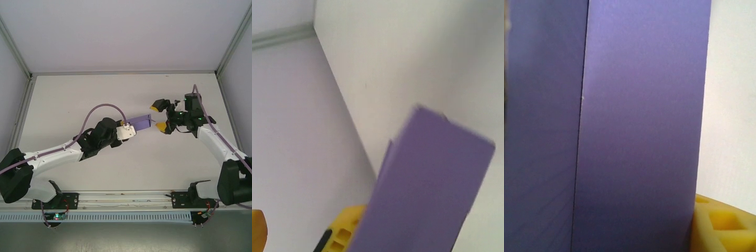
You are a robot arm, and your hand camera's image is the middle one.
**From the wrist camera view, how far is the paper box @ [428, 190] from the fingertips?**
2.5 cm

